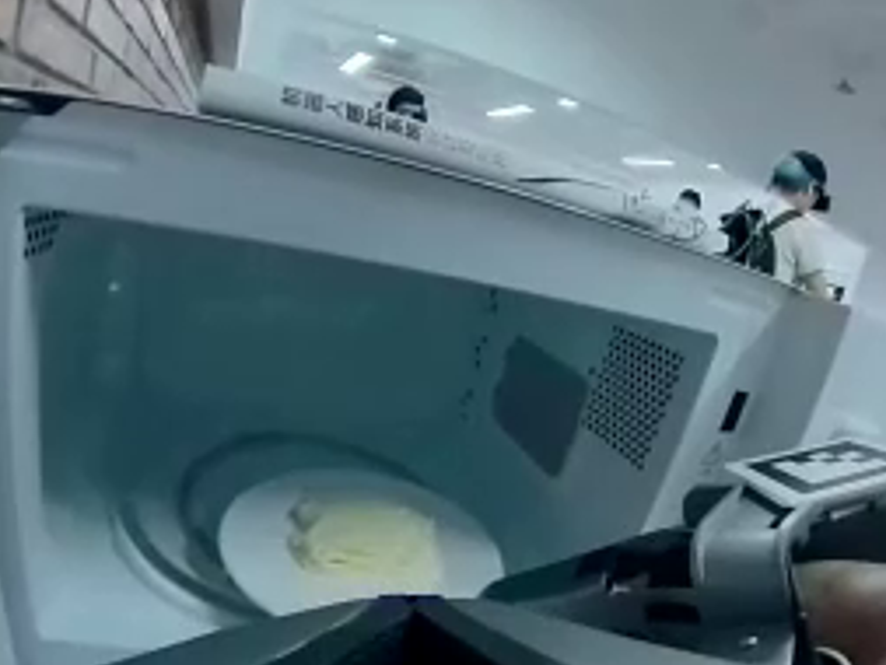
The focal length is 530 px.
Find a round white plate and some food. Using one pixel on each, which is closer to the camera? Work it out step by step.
Round white plate: at (257, 572), depth: about 24.4 cm
Food: at (383, 547), depth: about 28.2 cm
Comparison: 24.4 < 28.2
Closer to the camera: round white plate
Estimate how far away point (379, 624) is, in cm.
9.2
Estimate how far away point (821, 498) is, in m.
0.145
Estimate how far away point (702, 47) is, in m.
3.357
